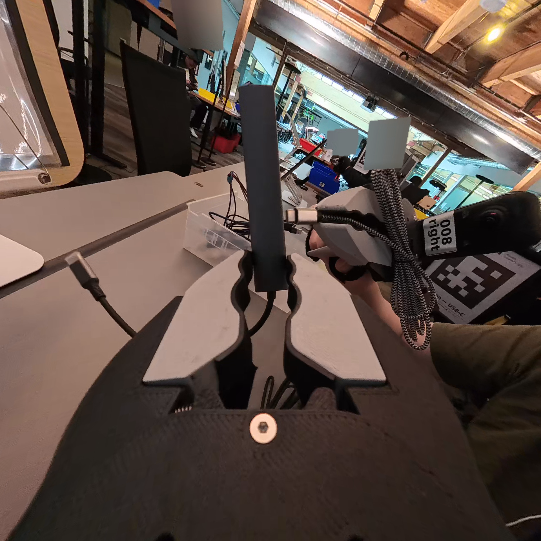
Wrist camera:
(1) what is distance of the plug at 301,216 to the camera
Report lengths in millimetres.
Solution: The camera is 146 mm from the plug at 301,216.
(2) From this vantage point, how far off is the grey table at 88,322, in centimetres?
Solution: The camera is 28.7 cm from the grey table at 88,322.
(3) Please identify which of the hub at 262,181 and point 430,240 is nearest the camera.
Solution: Should be the hub at 262,181.
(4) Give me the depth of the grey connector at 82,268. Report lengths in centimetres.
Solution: Looks like 14.8 cm.
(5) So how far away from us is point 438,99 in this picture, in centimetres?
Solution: That's 469.7 cm.
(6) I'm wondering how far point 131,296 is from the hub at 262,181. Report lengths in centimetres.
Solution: Around 30.5 cm.
